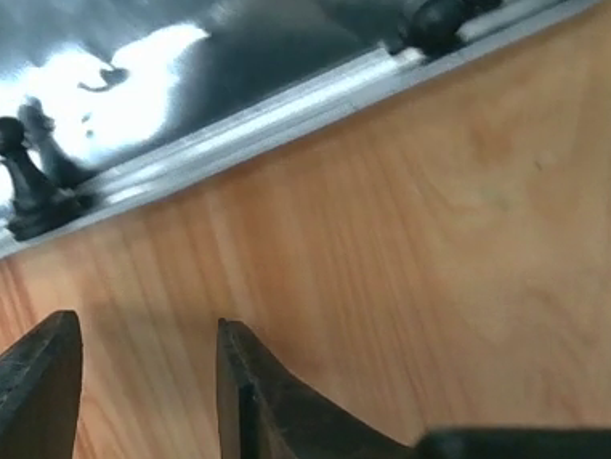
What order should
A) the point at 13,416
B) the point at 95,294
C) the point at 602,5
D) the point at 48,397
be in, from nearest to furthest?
the point at 13,416, the point at 48,397, the point at 602,5, the point at 95,294

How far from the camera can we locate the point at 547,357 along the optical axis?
0.148m

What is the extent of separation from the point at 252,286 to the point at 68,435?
48mm

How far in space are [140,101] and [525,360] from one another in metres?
0.093

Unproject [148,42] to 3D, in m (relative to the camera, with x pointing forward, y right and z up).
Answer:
(0.129, -0.030, 0.036)

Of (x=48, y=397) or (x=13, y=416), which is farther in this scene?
(x=48, y=397)

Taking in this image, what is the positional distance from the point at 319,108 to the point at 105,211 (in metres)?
0.048

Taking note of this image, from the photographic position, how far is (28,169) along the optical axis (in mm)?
137

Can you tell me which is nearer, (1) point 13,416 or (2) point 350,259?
(1) point 13,416

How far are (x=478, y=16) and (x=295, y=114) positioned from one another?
35 millimetres

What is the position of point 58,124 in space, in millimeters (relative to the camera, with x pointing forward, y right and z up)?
(136, -51, 22)

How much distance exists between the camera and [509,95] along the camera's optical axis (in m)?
0.132

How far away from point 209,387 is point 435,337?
5.0 centimetres

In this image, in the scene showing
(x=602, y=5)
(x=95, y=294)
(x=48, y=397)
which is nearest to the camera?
(x=48, y=397)

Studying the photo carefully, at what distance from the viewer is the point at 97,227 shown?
0.144 meters

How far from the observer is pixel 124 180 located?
0.456 ft

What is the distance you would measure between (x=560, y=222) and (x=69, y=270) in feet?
0.328

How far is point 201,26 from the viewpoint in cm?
12.7

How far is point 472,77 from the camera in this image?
0.131 m

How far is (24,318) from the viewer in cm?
15.2

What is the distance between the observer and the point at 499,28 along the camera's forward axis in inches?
4.98

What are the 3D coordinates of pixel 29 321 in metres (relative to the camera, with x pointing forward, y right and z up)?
(0.152, -0.065, -0.022)

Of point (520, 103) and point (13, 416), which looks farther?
point (520, 103)
